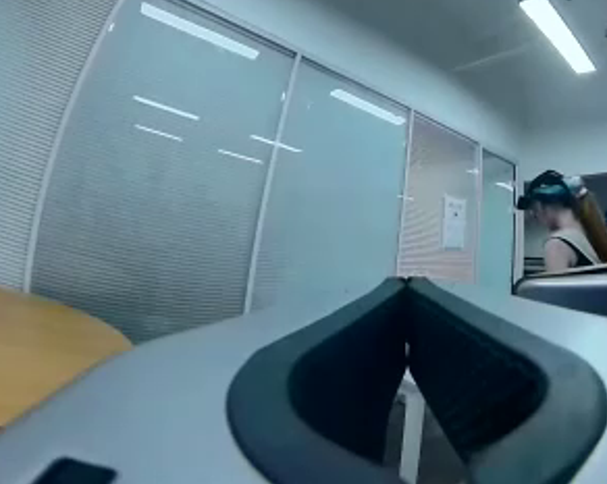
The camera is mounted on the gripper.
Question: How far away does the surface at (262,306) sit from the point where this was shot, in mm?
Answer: approximately 1933 mm

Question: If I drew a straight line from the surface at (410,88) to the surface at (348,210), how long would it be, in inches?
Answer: approximately 48.5 in

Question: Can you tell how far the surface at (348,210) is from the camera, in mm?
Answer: approximately 2123 mm

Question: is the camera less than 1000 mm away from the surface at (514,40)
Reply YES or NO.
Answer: NO

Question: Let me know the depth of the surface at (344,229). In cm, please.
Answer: approximately 212.7 cm

